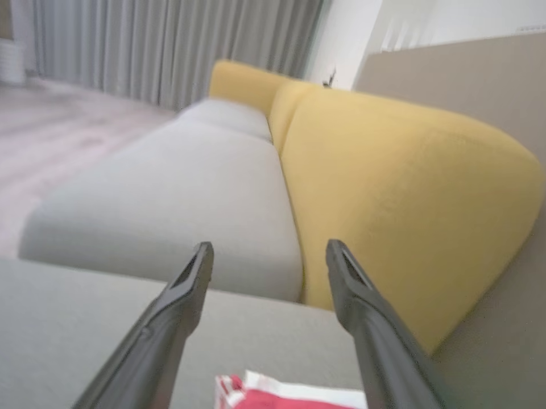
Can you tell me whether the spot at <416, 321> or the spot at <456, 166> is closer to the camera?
spot at <456, 166>
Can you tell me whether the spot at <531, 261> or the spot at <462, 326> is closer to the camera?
spot at <531, 261>
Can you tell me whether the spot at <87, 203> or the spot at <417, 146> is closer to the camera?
spot at <417, 146>
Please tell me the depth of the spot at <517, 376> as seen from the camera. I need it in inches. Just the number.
18
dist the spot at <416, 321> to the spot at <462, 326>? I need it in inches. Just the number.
5
